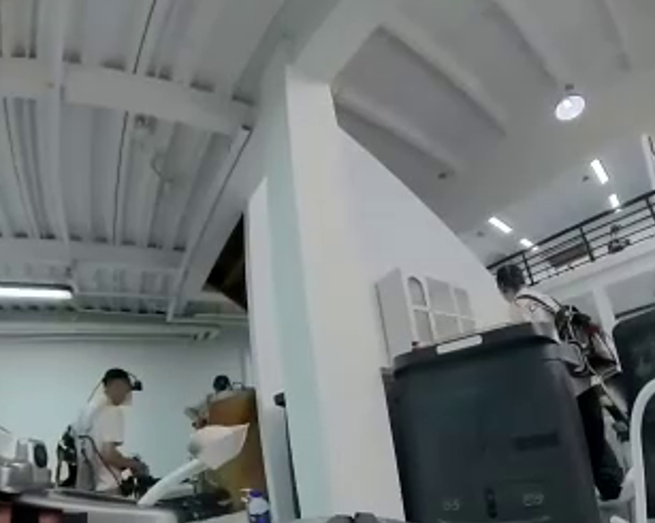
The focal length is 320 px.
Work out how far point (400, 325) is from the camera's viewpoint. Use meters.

2.25

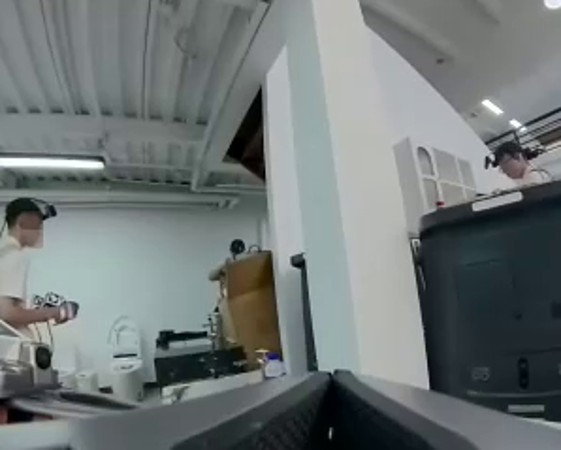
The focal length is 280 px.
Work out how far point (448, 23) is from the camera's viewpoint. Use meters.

4.08

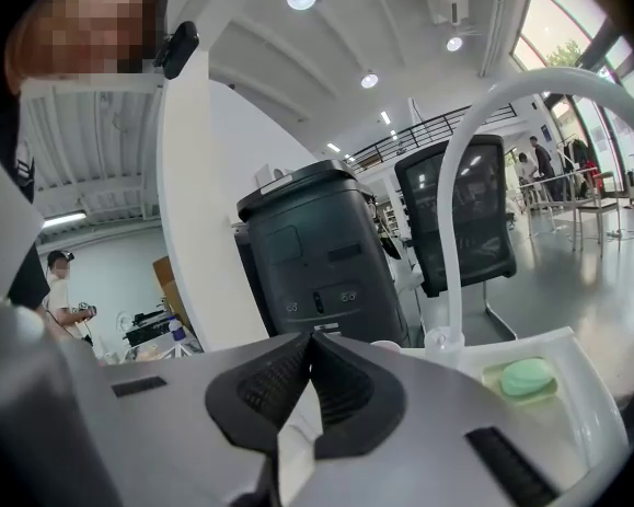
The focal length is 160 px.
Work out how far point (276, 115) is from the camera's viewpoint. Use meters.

4.27

